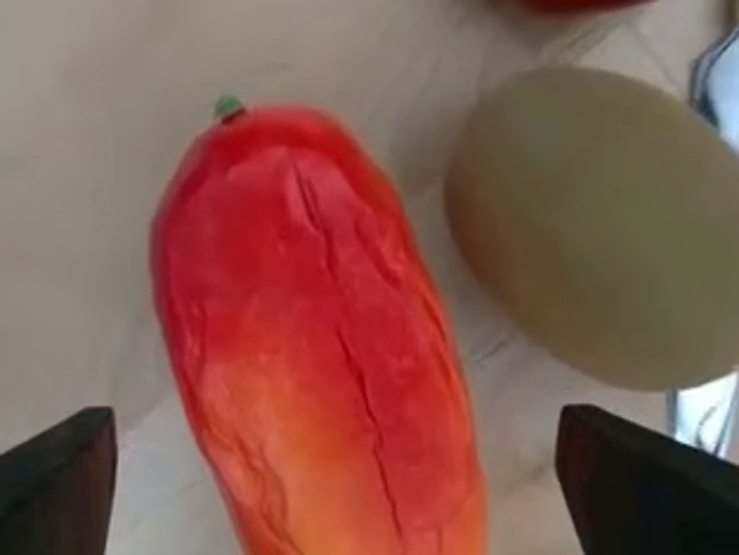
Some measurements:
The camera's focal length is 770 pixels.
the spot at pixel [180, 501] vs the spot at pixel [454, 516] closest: the spot at pixel [454, 516]
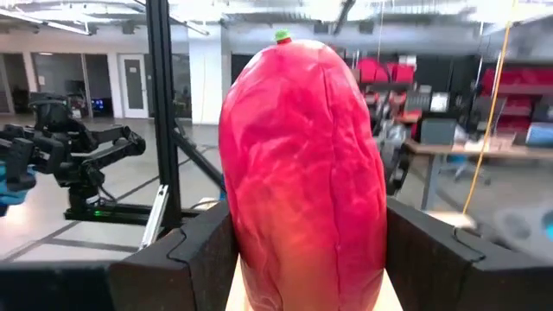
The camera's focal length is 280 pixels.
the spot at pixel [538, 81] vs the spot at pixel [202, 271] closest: the spot at pixel [202, 271]
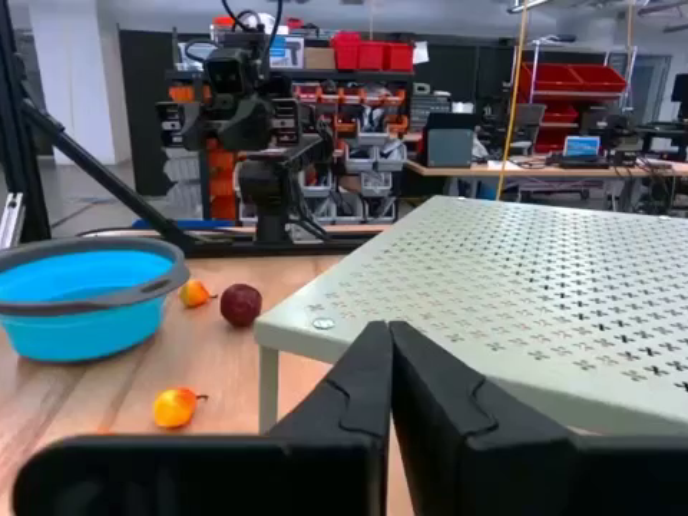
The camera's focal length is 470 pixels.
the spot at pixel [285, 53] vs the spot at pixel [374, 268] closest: the spot at pixel [374, 268]
